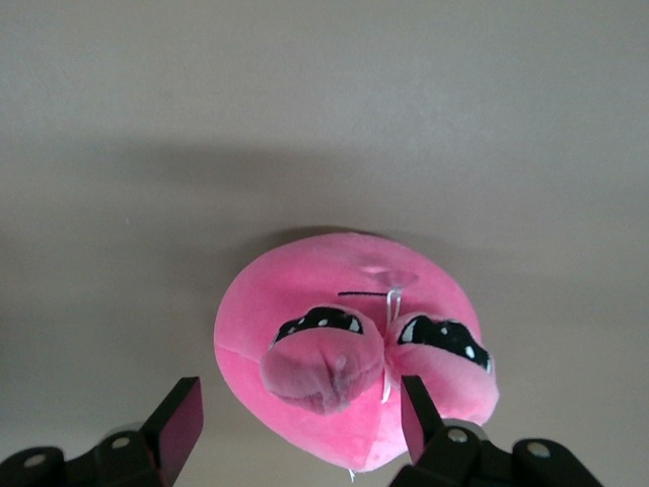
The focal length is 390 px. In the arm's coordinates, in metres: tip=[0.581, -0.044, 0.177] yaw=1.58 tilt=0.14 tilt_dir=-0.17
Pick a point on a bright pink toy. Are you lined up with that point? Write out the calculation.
Bright pink toy: at (335, 315)
Spot straight below the gripper: (305, 356)
Offset right in the image ≈ 0.014 m
Offset up in the image ≈ 0.010 m
Image right, in the arm's axes = (cos(yaw), sin(yaw)) = (cos(1.58), sin(1.58)) = (-0.009, 1.000)
Image up, in the arm's axes = (-sin(yaw), cos(yaw)) = (-1.000, -0.009)
Move = offset right · image right + offset up · image up = 0.014 · (-0.009, 1.000) + 0.010 · (-1.000, -0.009) = (-0.010, 0.014) m
New position = tip + move = (0.581, -0.044) + (-0.010, 0.014) = (0.571, -0.030) m
Length of the move = √((-0.010)² + 0.014²) = 0.017 m
Lined up (within 0.02 m)? 0.017 < 0.02, so yes
